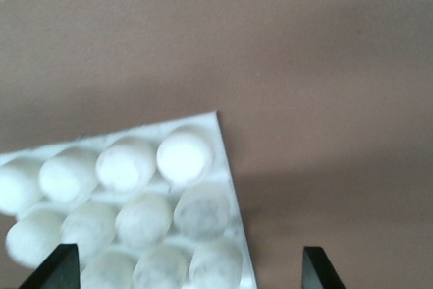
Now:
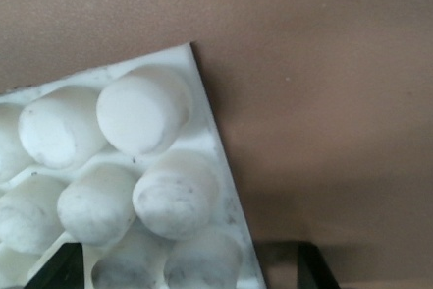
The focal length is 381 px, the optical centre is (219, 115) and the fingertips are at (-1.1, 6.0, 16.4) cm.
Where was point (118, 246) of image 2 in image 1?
[157, 250]
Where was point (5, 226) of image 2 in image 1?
[72, 237]
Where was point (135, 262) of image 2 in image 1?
[167, 262]
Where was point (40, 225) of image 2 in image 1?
[100, 236]
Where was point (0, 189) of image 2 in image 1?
[60, 211]
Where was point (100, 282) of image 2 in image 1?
[141, 279]
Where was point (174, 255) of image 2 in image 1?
[198, 255]
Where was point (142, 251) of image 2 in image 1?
[173, 253]
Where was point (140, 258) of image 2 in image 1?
[171, 258]
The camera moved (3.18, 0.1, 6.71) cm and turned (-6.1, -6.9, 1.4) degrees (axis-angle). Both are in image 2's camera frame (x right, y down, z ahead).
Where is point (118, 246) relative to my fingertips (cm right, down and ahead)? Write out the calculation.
Same point in image 1: (157, 250)
Lens distortion: small
Corrected for the turn = (157, 250) rotated by (6.1, 6.9, -1.4) degrees = (207, 205)
Shift in x = 207 - 118 = 89 px
Pixels from centre = 207 - 219 = -12 px
Depth = (focal length * move right - pixels from centre * move ahead) / shift = (381 * 3.18 - (-12) * 6.71) / 89 = (1211.58 - (-80.52)) / 89 = 1292.1 / 89 = 14.5 cm
Right of the camera = (x - centre x) * depth / focal length = (118 - 219) * 14.5 / 381 = -3.8 cm
Down from the camera = (y - centre y) * depth / focal length = (246 - 115) * 14.5 / 381 = 5.0 cm
From the fingertips = (right, down, depth) - fingertips = (-3.8, 5.0, 14.5) - (-1.1, 6.0, 16.4) = (-2.7, -1.0, -1.9) cm
Between the fingers? maybe
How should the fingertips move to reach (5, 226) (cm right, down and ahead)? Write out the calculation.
Same point in image 1: (72, 237)
Lens distortion: small
Corrected for the turn = (72, 237) rotated by (6.1, 6.9, -1.4) degrees = (128, 193)
Shift in x = 128 - 5 = 123 px
Pixels from centre = 128 - 219 = -91 px
Depth = (focal length * move right - pixels from centre * move ahead) / shift = (381 * 3.18 - (-91) * 6.71) / 123 = (1211.58 - (-610.61)) / 123 = 1822.19 / 123 = 14.8 cm
Right of the camera = (x - centre x) * depth / focal length = (5 - 219) * 14.8 / 381 = -8.3 cm
Down from the camera = (y - centre y) * depth / focal length = (226 - 115) * 14.8 / 381 = 4.3 cm
From the fingertips = (right, down, depth) - fingertips = (-8.3, 4.3, 14.8) - (-1.1, 6.0, 16.4) = (-7.2, -1.7, -1.6) cm
Between the fingers? no
